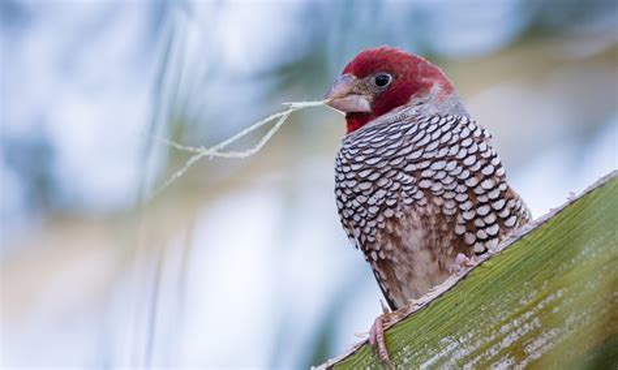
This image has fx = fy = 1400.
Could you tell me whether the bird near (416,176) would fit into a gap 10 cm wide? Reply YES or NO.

YES

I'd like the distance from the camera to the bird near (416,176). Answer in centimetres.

It's 42.0 cm away.

